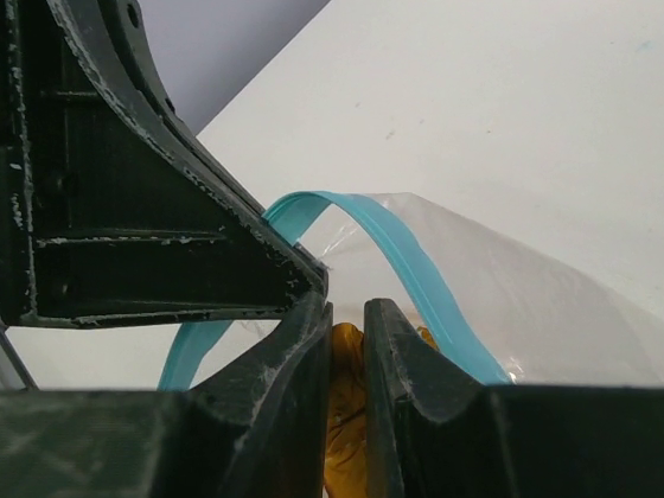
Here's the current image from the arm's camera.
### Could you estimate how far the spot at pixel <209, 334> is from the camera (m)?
0.170

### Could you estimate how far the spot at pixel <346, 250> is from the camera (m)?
0.480

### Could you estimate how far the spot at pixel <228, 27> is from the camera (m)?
0.704

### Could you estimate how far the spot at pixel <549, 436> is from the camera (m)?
0.031

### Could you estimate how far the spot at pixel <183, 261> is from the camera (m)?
0.149

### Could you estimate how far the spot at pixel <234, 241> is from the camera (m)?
0.149

